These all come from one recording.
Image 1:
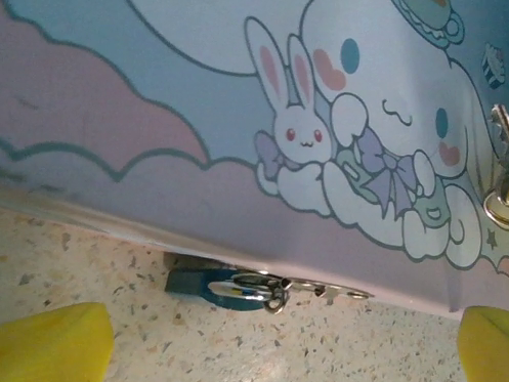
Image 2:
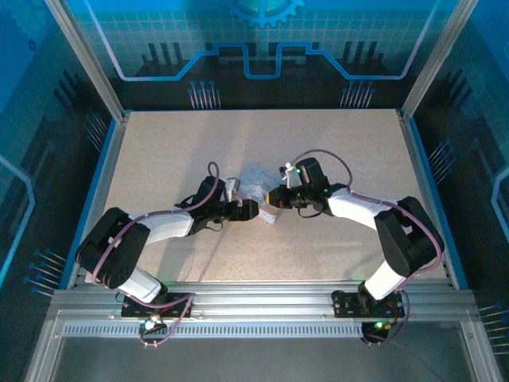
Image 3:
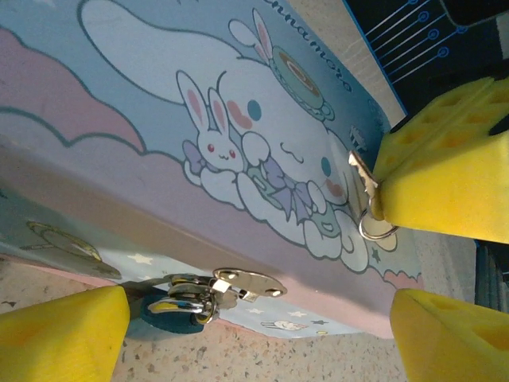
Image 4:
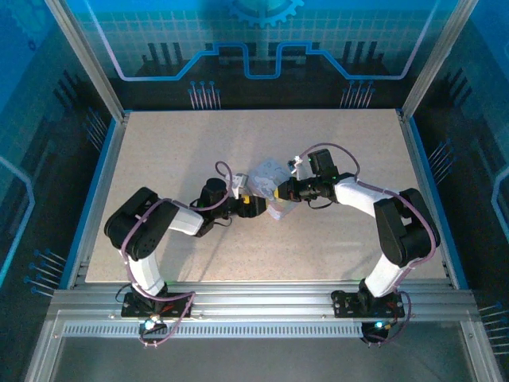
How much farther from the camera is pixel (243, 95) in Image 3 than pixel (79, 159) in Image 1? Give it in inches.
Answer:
1.5
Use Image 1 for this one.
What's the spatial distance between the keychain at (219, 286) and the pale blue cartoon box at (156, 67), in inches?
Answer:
3.0
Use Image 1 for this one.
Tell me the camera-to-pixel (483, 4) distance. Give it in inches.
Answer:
4.6
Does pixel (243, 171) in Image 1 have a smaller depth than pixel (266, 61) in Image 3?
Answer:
Yes
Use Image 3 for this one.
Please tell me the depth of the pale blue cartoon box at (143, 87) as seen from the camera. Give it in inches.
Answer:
2.6
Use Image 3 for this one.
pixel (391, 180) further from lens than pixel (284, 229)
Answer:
Yes
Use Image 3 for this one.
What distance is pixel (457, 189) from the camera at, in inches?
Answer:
3.7
